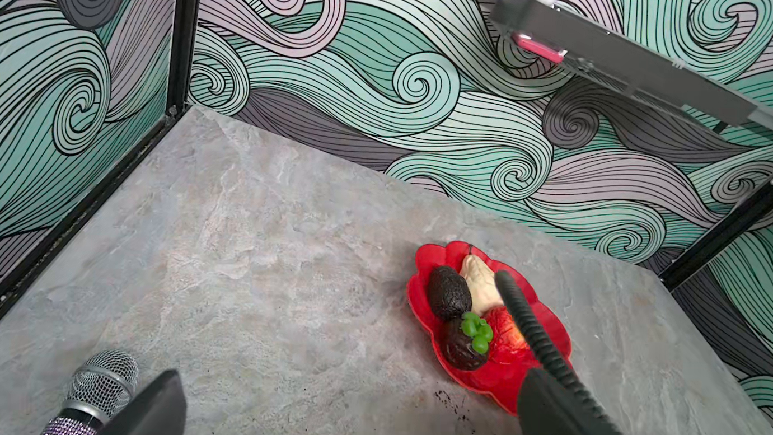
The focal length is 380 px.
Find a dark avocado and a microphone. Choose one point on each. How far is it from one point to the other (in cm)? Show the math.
Dark avocado: at (446, 288), depth ≈ 52.8 cm
Microphone: at (103, 380), depth ≈ 30.5 cm
Gap across the image ≈ 33.5 cm
Depth gap = 52.8 − 30.5 = 22.3 cm
Distance = √(gap across the image² + depth gap²) = √(33.5² + 22.3²) = 40.2 cm
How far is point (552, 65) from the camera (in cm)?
70.6
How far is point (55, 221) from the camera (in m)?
0.494
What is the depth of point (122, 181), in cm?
54.2
